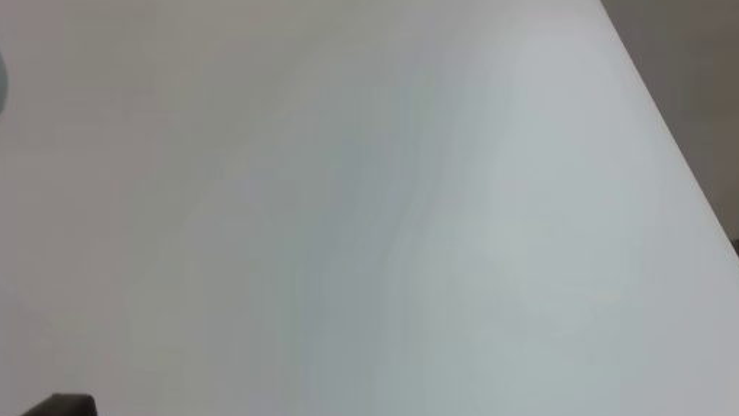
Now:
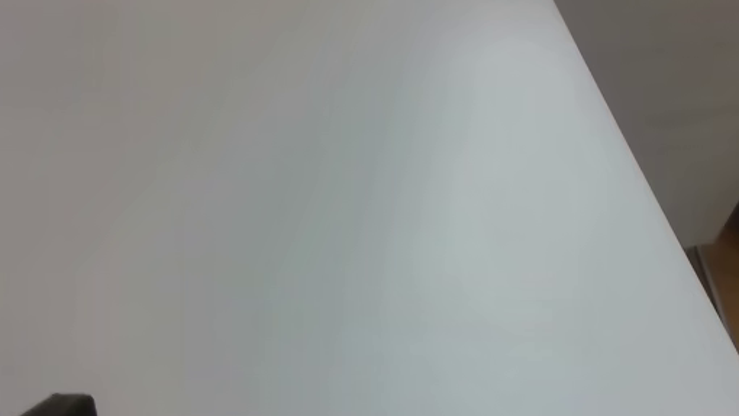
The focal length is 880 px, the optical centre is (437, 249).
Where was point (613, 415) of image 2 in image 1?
[657, 407]
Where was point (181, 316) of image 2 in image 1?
[229, 309]
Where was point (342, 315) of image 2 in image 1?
[385, 307]
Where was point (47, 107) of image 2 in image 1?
[97, 106]
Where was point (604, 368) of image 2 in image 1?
[648, 360]
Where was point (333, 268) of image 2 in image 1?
[376, 261]
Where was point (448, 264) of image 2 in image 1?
[490, 257]
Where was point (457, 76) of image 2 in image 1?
[497, 69]
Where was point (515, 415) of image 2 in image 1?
[558, 406]
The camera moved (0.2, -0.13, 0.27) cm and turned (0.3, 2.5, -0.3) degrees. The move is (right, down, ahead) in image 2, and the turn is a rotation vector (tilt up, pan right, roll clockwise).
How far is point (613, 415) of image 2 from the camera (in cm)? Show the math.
Match in image 1: (657, 407)
Lens distortion: small
Corrected for the turn = (657, 407) rotated by (-0.3, -2.5, 0.3) degrees = (616, 411)
Parallax in y = 411 - 415 = -4 px, too small to triangulate
Depth by eye: about 39.6 cm
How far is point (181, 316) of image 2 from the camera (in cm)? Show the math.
Match in image 1: (229, 309)
Lens distortion: small
Corrected for the turn = (229, 309) rotated by (-0.3, -2.5, 0.3) degrees = (188, 313)
Parallax in x = 188 - 181 = 7 px, too small to triangulate
Depth by eye: about 39.9 cm
